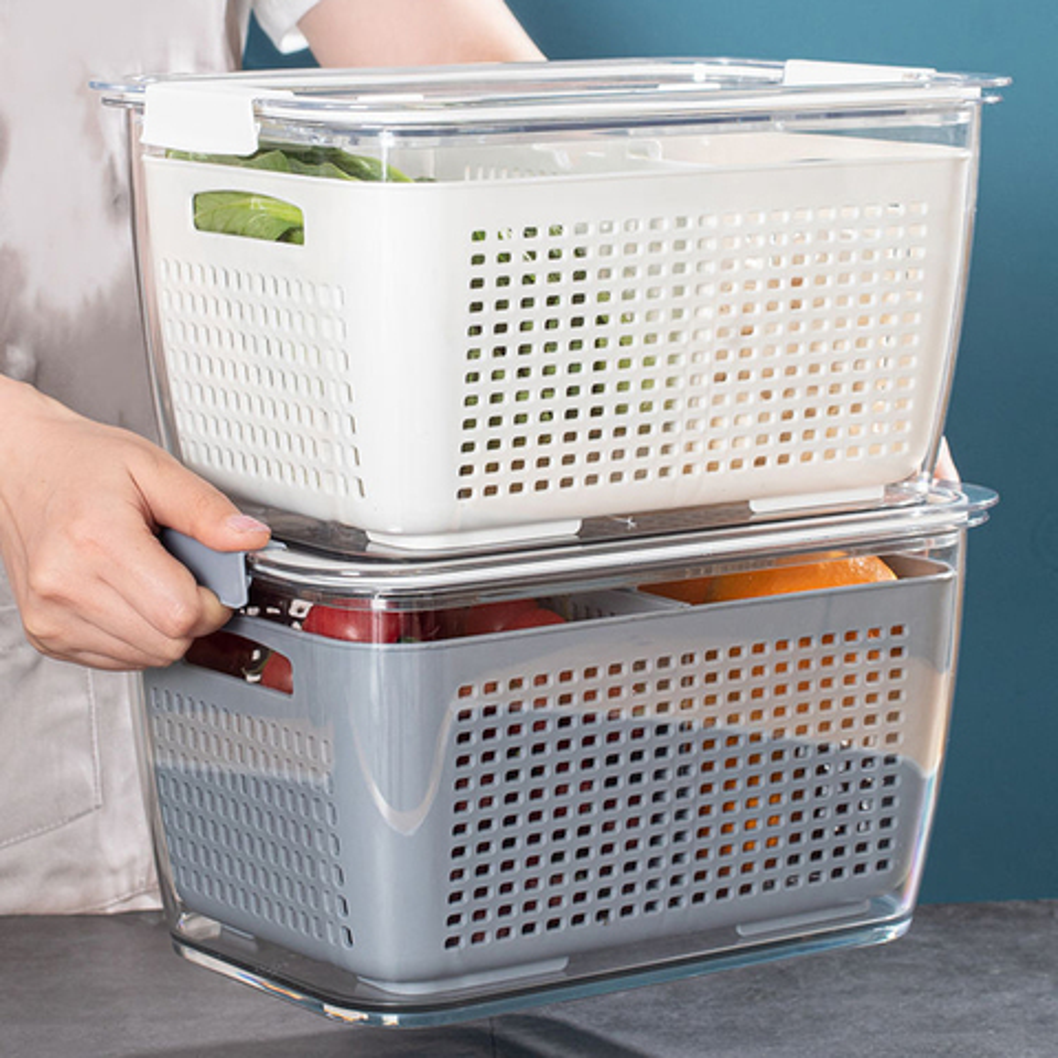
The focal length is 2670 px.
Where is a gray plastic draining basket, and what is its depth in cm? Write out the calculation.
Position in the image: (563, 783)
Opposite edges: (166, 829), (940, 737)
Size in pixels = sqrt((940 - 166)^2 + (829 - 737)^2) = 779 px
Actual size ≈ 25.3 cm
Distance from the camera = focal length * actual size / size in pixels = 2670 * 25.3 / 779 = 86.7 cm
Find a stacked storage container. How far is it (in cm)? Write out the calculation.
Position in the image: (554, 516)
Opposite edges: (488, 1006), (620, 67)
Size in pixels = sqrt((620 - 488)^2 + (1006 - 67)^2) = 948 px
Actual size ≈ 30.1 cm
Distance from the camera = focal length * actual size / size in pixels = 2670 * 30.1 / 948 = 84.8 cm
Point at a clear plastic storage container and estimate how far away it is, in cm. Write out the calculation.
Position in the image: (556, 285)
Opposite edges: (146, 298), (966, 272)
Size in pixels = sqrt((966 - 146)^2 + (298 - 272)^2) = 820 px
Actual size ≈ 25.6 cm
Distance from the camera = focal length * actual size / size in pixels = 2670 * 25.6 / 820 = 83.4 cm
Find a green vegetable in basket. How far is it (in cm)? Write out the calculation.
Position in the image: (276, 210)
Opposite edges: (195, 210), (400, 170)
Size in pixels = sqrt((400 - 195)^2 + (210 - 170)^2) = 209 px
Actual size ≈ 6.4 cm
Distance from the camera = focal length * actual size / size in pixels = 2670 * 6.4 / 209 = 81.8 cm
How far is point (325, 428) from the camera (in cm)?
82.3
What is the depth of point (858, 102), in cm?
85.5
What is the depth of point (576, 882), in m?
0.864
